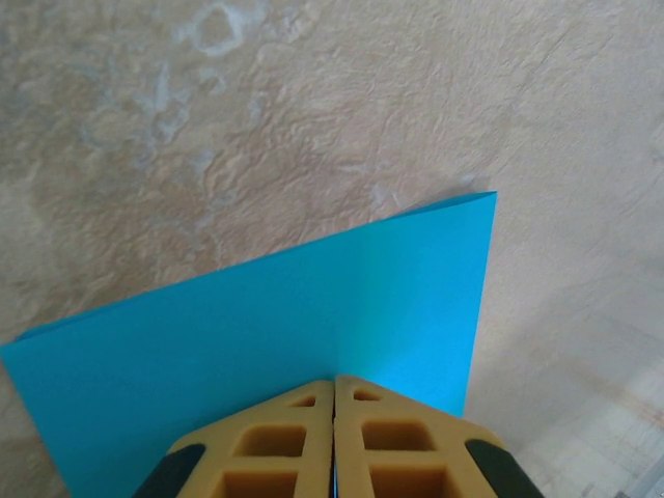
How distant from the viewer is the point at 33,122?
1.84 inches

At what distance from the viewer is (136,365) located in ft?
0.21

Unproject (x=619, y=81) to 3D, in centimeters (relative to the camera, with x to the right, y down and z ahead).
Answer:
(8.8, -4.9, 12.0)

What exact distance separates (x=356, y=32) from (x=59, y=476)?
0.281ft

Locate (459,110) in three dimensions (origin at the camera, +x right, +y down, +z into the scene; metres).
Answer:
(0.028, -0.029, 0.086)

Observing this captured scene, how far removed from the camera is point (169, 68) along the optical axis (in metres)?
0.05

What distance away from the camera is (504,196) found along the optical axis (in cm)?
10.6

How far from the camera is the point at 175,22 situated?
51mm

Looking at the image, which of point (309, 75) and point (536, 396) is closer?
point (309, 75)

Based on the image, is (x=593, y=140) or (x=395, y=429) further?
(x=593, y=140)

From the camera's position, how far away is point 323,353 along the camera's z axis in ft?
0.28

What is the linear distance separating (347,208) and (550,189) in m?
0.07

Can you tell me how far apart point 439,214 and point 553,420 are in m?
0.17

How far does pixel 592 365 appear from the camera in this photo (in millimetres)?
203

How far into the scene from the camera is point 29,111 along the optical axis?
0.151ft

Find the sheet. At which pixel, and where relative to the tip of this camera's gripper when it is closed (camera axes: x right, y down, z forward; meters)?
[312,312], offset (-0.004, -0.021, -0.013)

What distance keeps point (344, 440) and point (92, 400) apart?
4.0 cm
